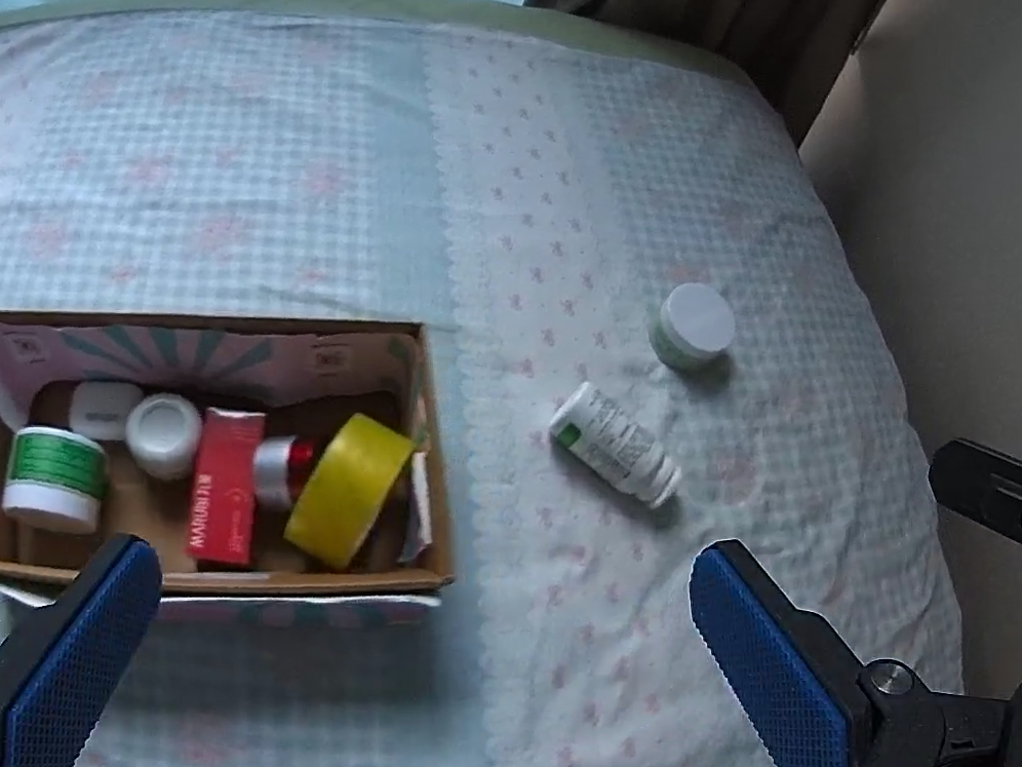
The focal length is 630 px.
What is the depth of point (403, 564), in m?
0.40
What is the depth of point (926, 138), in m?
0.63
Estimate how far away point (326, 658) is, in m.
0.38
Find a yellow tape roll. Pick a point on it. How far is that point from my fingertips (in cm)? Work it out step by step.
Where the fingertips would meet: at (428, 528), depth ≈ 13.1 cm
Yellow tape roll: at (351, 482), depth ≈ 35.2 cm
Forward = object depth - fingertip depth = 35.2 - 13.1 = 22.1 cm
Right of the fingertips ≈ -4.4 cm
Down from the fingertips ≈ 3.2 cm
Straight-line distance = √(forward² + right² + down²) = √(22.1² + (-4.4)² + 3.2²) = 22.8 cm
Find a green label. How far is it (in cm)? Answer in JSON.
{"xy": [43, 459], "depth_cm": 34.3}
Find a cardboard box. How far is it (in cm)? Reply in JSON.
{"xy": [300, 371], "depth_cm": 42.7}
